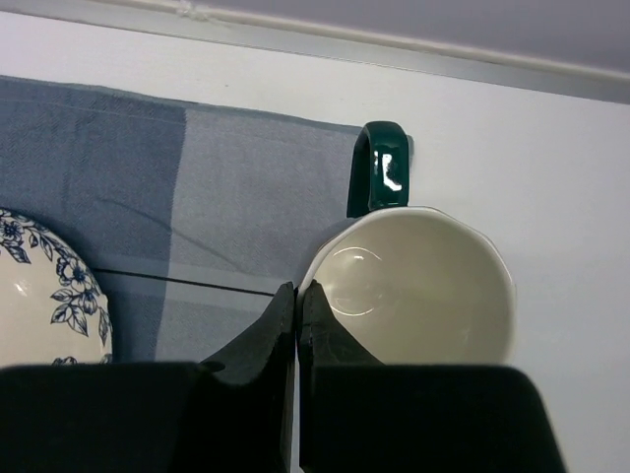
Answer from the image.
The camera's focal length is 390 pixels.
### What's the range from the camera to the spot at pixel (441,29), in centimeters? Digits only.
32.4

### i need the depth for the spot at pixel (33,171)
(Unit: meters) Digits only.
0.296

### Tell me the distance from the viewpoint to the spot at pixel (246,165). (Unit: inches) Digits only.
12.3

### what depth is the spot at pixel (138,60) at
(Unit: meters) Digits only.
0.315

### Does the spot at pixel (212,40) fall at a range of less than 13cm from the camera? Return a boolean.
false

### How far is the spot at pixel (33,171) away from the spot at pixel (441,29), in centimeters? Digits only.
34.7

